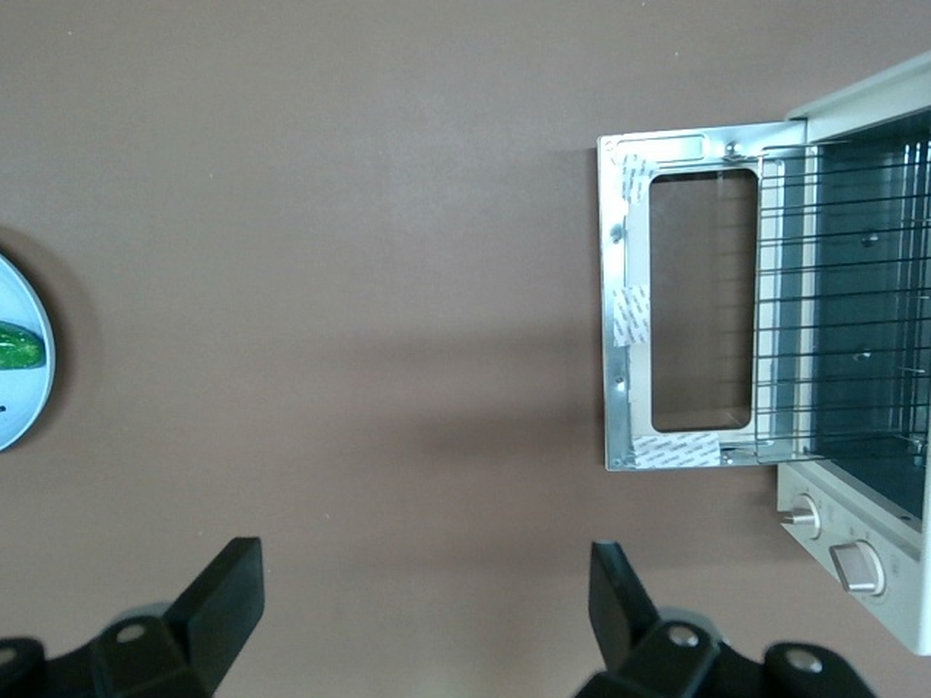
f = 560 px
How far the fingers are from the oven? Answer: approximately 423 millimetres
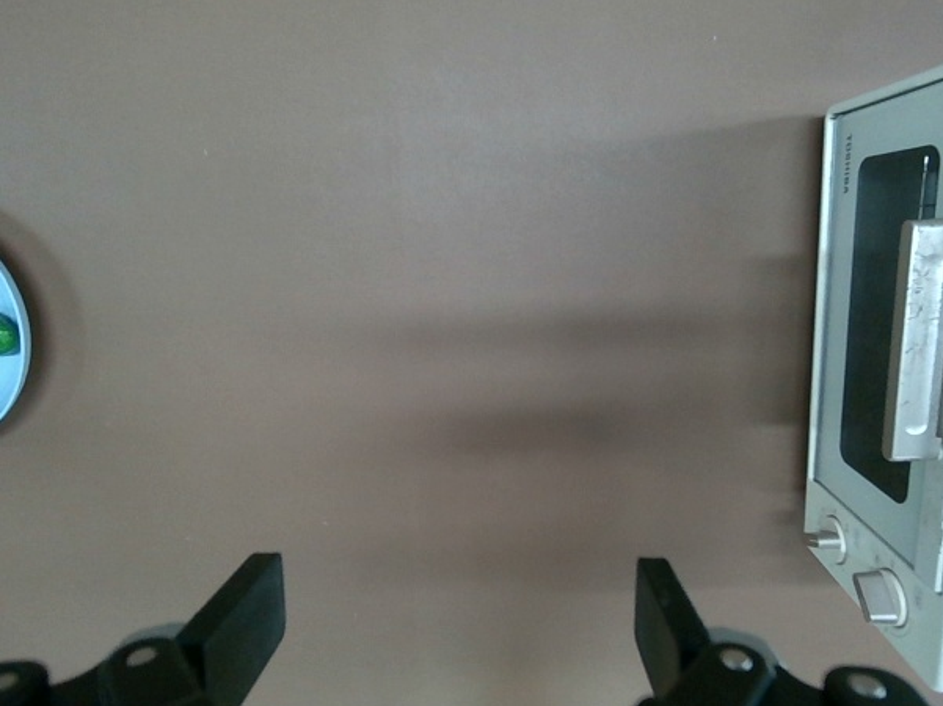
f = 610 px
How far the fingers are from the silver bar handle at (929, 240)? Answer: approximately 299 millimetres
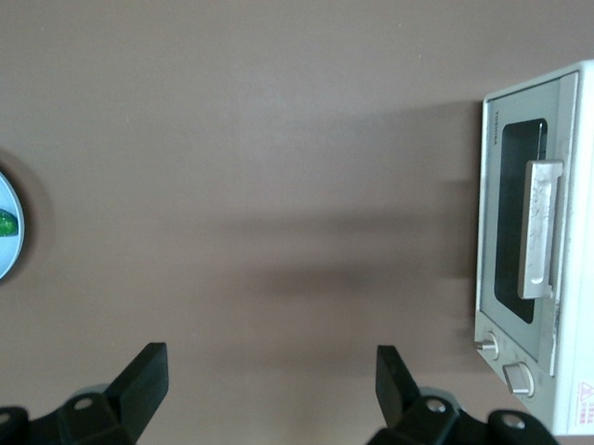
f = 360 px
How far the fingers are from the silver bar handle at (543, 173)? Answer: approximately 303 millimetres
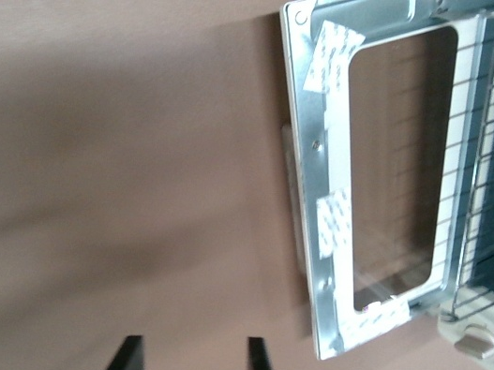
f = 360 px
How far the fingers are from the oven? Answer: approximately 262 millimetres
